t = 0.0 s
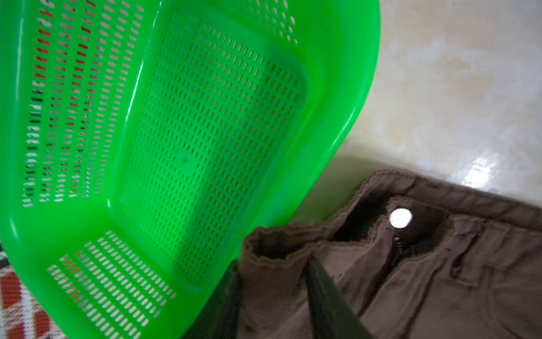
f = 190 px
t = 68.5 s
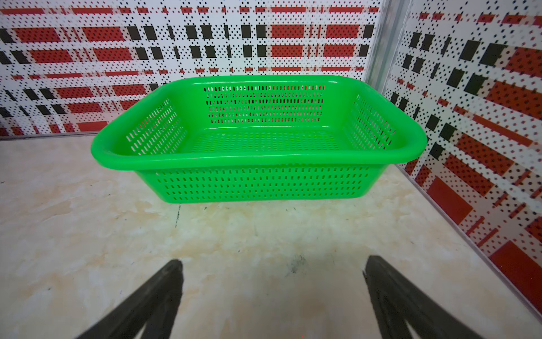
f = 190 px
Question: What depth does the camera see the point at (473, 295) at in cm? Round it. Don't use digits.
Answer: nineteen centimetres

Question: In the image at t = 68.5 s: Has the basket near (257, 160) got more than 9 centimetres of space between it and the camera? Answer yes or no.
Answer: yes

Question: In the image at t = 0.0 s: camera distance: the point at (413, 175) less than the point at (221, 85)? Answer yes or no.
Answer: yes

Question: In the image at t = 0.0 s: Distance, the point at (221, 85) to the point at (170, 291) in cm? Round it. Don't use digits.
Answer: twenty-six centimetres

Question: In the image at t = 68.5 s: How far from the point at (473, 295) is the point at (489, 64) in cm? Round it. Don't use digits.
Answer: twenty-six centimetres

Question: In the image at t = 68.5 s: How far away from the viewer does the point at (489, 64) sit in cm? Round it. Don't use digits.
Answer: twenty-five centimetres

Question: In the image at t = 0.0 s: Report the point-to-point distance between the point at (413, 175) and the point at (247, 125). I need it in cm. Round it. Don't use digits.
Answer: sixteen centimetres

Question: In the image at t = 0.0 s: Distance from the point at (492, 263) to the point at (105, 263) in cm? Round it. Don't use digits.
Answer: forty-one centimetres

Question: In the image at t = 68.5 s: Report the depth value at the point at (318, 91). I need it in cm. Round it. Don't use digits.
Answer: thirty-nine centimetres

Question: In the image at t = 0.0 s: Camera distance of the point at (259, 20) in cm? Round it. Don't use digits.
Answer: seventeen centimetres

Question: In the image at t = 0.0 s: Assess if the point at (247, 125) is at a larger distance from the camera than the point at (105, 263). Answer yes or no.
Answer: no

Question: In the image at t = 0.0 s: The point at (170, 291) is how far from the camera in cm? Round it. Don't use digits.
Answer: twenty-five centimetres

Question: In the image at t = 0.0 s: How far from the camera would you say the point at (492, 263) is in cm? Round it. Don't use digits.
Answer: fifteen centimetres

